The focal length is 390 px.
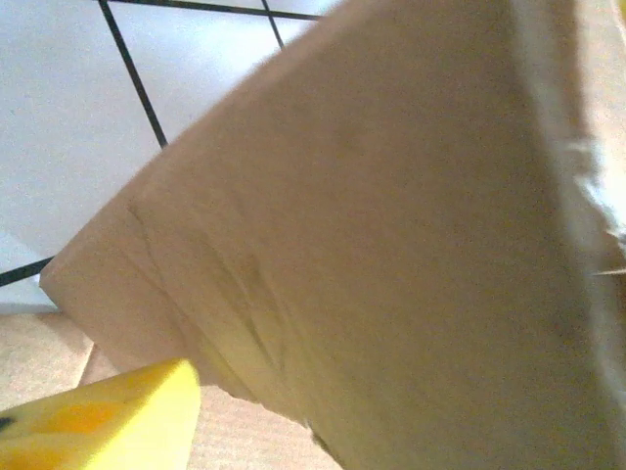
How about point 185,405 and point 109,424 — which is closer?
point 109,424

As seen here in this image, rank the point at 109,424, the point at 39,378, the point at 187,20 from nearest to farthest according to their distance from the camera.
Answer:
the point at 109,424, the point at 39,378, the point at 187,20

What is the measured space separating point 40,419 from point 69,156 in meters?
0.108

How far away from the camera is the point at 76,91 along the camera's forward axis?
149 mm

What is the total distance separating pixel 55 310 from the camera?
12.9 centimetres

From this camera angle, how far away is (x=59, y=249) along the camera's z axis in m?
0.134

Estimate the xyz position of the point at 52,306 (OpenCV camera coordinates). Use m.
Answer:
(-0.087, 0.023, 0.129)

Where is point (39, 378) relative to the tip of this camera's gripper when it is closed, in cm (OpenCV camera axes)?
(-8.8, 1.1, 2.9)

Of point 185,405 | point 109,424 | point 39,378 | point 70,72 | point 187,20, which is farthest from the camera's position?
point 187,20

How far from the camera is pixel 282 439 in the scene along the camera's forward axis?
0.579 ft

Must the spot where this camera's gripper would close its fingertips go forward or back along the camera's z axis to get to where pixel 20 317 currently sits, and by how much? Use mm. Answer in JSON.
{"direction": "forward", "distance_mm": 29}

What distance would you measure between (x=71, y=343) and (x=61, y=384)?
13mm

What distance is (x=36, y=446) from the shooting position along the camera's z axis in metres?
0.058

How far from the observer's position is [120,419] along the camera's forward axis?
0.064 metres

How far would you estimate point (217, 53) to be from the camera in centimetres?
19.9

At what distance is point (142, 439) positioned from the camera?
69 millimetres

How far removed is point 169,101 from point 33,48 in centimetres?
5.1

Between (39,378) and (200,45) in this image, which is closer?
(39,378)

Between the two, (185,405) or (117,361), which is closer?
(185,405)

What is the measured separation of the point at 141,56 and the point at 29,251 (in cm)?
9.6

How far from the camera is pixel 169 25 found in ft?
0.602

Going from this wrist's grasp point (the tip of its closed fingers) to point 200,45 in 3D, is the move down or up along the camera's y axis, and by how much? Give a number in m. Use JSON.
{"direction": "up", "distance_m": 0.130}

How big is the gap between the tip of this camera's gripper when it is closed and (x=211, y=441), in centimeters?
8.8

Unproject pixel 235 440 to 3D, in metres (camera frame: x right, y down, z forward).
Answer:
(-0.032, 0.085, 0.162)

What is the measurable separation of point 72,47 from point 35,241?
0.079 meters

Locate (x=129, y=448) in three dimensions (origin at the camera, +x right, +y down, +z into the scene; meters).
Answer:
(-0.031, 0.036, 0.064)
